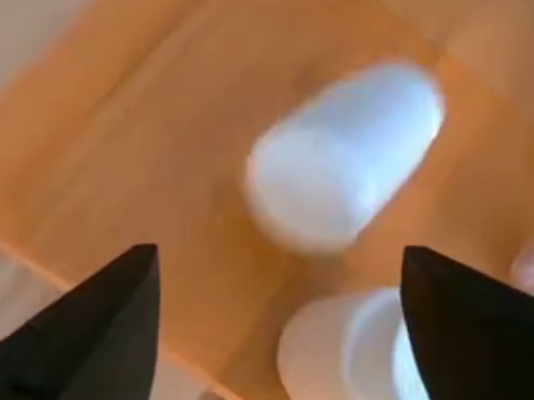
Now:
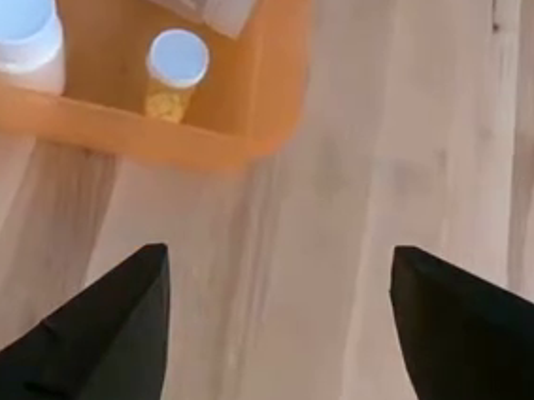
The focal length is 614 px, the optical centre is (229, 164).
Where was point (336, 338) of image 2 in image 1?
out of view
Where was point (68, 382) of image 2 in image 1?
on the gripper
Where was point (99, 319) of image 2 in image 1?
on the gripper
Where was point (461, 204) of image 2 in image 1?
out of view
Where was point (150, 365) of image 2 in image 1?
on the gripper
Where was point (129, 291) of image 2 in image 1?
on the gripper
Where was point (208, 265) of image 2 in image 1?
out of view
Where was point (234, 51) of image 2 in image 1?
out of view
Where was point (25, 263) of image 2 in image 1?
out of view
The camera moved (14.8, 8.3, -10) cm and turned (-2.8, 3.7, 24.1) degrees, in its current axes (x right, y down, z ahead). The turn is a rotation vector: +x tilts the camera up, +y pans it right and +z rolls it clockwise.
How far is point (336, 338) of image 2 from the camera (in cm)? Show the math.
In image 1: out of view, so can't triangulate
Depth ≈ 30.8 cm
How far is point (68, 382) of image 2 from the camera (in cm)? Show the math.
In image 1: it moves with the camera, so can't triangulate
Depth ≈ 6.1 cm
